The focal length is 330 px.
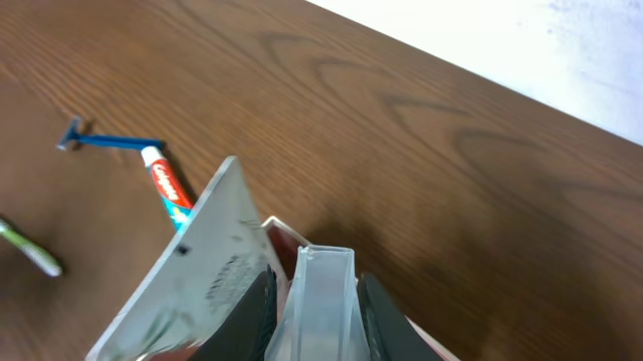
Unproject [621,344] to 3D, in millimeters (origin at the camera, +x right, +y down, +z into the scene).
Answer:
(253, 139, 271)

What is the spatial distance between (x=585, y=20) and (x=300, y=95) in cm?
29.4

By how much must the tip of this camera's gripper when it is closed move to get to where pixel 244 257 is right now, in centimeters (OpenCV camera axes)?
(-3.3, 0.1, 5.3)

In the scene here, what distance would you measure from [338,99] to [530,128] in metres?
0.226

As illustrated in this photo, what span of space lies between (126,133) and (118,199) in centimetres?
8.7

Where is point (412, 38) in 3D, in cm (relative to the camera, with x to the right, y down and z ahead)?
(12.5, -18.7, 43.1)

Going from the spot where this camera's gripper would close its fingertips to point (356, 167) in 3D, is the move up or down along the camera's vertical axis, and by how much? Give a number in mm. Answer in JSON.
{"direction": "up", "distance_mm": 47}

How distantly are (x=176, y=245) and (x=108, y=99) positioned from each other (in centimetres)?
40.3

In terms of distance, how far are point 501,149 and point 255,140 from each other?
0.278 metres

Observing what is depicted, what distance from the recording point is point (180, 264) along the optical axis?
0.110 m

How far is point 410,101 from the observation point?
397mm

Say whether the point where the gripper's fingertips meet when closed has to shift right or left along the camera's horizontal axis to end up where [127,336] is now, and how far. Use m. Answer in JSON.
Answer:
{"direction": "left", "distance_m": 0.056}

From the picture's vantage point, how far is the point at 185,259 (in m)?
0.112

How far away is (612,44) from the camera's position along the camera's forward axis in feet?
0.991

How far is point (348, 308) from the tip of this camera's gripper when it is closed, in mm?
26

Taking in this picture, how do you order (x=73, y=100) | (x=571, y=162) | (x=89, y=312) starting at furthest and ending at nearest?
(x=73, y=100) > (x=571, y=162) > (x=89, y=312)

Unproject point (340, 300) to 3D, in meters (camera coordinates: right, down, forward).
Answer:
(0.005, 0.026, 0.071)

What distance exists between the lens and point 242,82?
421mm

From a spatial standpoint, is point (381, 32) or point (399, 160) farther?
point (381, 32)

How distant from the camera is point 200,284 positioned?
12.3 centimetres

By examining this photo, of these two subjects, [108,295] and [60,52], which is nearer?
[108,295]

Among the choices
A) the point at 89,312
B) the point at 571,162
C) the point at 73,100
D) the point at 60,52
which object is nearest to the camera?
the point at 89,312

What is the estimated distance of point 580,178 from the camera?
341 millimetres

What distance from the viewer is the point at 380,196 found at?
34.1cm

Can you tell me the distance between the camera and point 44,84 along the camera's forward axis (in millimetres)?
433

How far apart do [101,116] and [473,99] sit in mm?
460

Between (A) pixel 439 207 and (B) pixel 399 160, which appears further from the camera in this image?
(B) pixel 399 160
